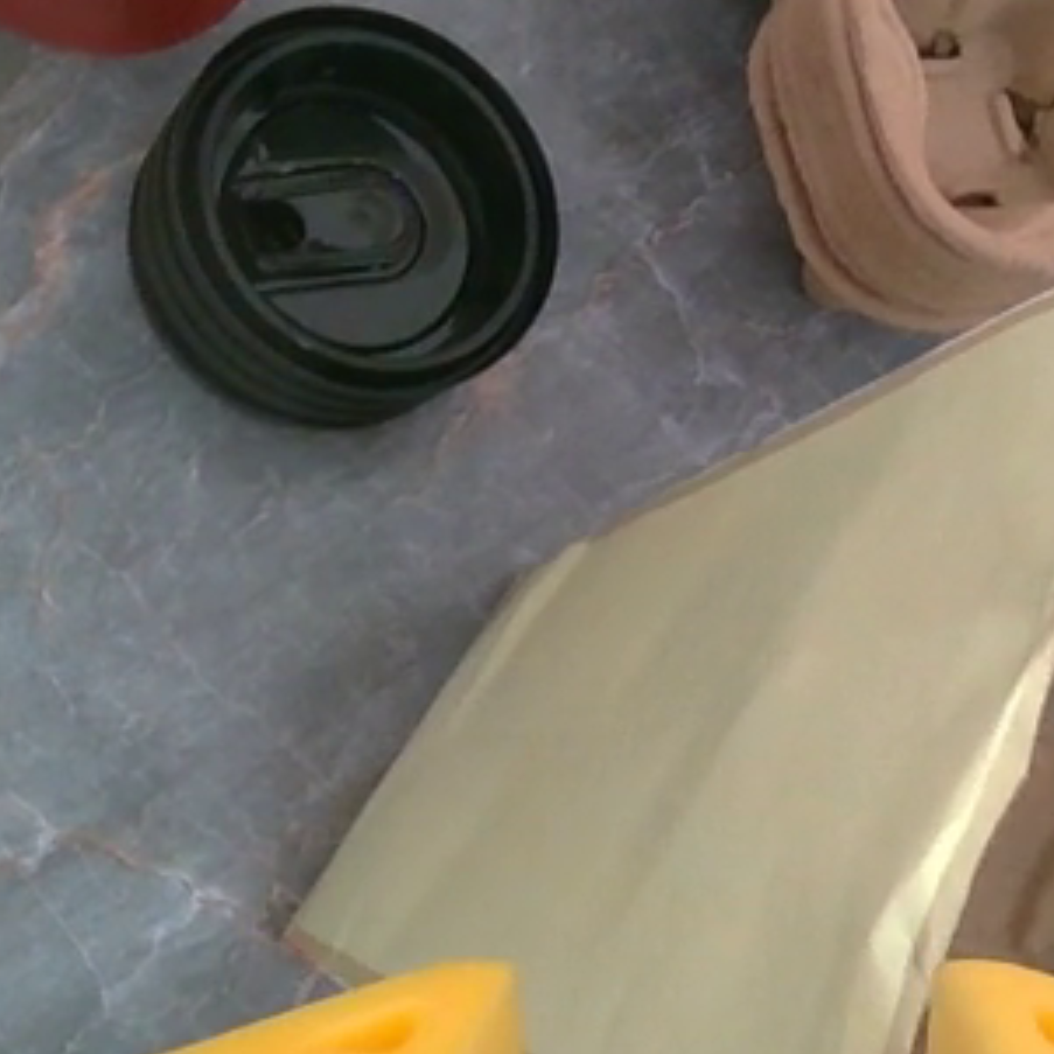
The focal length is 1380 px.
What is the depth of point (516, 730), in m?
0.248
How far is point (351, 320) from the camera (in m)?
0.319
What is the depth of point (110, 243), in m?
0.341
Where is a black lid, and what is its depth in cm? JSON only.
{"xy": [344, 208], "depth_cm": 32.2}
